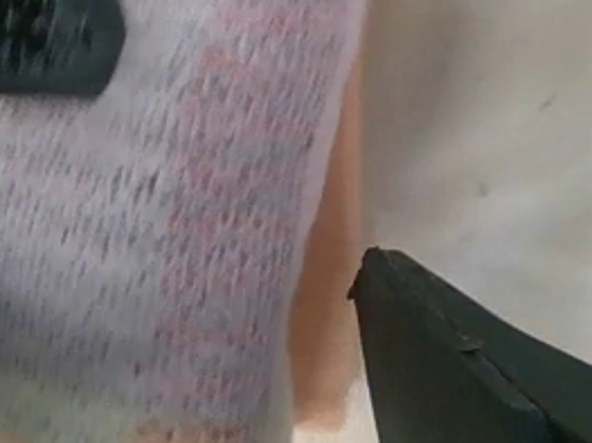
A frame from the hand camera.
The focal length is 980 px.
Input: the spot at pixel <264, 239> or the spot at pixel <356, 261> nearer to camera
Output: the spot at pixel <264, 239>
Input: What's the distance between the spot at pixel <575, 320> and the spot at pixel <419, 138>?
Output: 4.0 cm
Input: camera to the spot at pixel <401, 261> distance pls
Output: 13.8 cm
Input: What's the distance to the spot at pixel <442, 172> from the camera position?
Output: 16.2 cm
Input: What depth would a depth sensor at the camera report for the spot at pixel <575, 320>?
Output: 16.8 cm
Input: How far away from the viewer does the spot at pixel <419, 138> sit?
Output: 16.1 cm
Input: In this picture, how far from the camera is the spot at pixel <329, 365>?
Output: 17.1 cm
